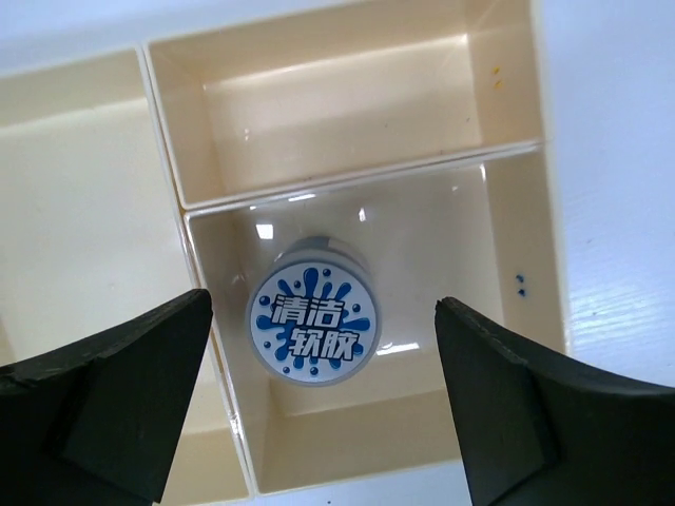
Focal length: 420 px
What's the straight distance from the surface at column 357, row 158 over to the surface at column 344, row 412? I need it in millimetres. Around 162mm, point to point.
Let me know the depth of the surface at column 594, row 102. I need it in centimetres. The camera is 24.5cm from the surface at column 594, row 102.
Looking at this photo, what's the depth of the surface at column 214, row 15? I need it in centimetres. The camera is 23.7cm from the surface at column 214, row 15.
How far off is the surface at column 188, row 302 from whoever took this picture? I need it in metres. The depth is 0.128m.
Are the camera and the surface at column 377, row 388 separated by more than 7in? yes
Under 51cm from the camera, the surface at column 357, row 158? yes
